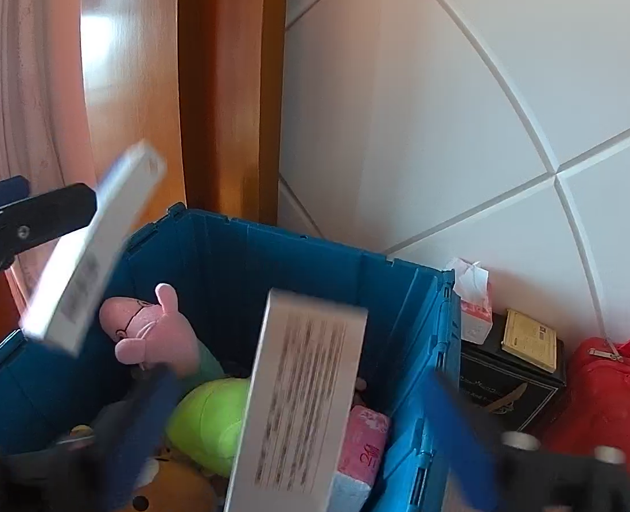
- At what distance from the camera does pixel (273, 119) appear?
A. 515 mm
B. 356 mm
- A.
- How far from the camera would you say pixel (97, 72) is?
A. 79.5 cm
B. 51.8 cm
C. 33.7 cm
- B.
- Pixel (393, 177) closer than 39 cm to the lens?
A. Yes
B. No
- B.
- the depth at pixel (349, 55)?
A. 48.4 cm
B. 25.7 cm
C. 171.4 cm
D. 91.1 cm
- A.
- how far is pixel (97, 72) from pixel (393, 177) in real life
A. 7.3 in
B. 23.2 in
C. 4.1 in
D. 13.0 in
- B.
